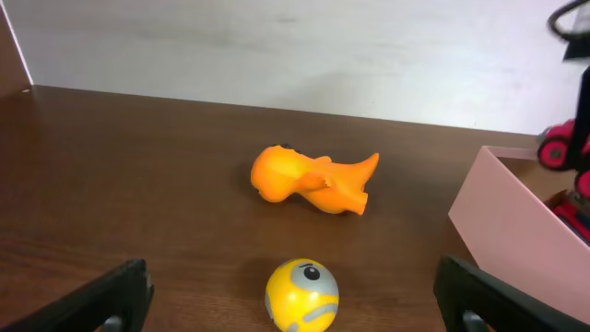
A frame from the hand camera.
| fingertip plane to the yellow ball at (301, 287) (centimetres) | 8.8 |
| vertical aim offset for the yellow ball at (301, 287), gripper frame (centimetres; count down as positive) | 10.4 |
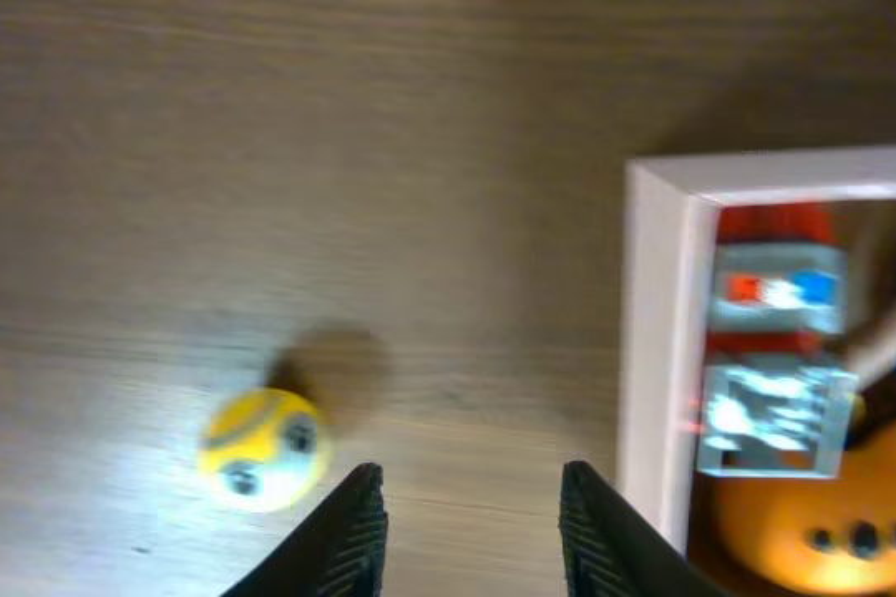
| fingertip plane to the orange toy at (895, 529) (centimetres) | 7.1 |
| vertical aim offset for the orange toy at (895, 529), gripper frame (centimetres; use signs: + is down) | 9.3 |
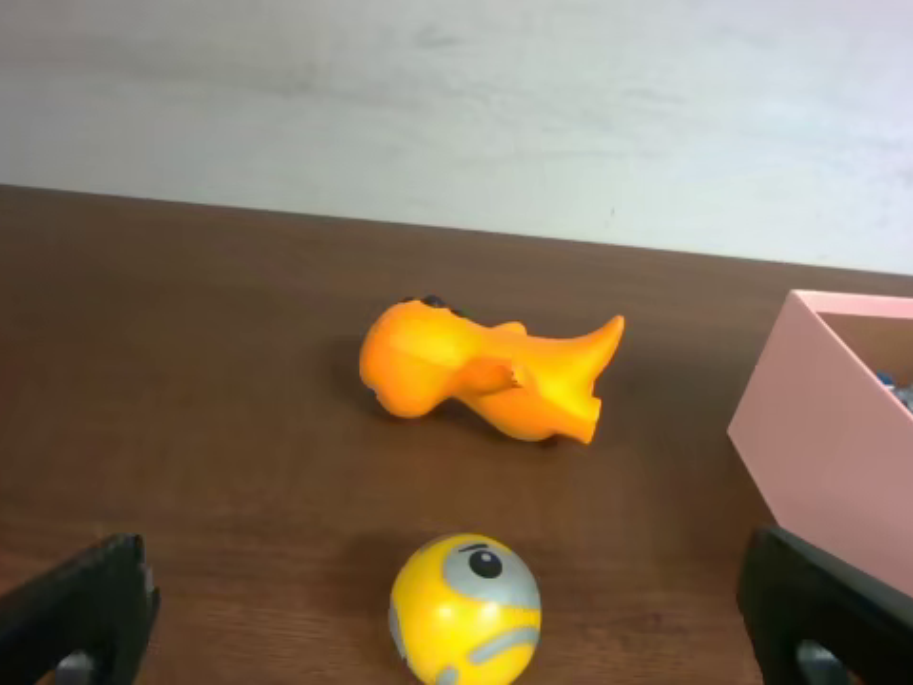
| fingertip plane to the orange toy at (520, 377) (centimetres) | 21.2 |
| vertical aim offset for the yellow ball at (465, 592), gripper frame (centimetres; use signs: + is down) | 9.9 |
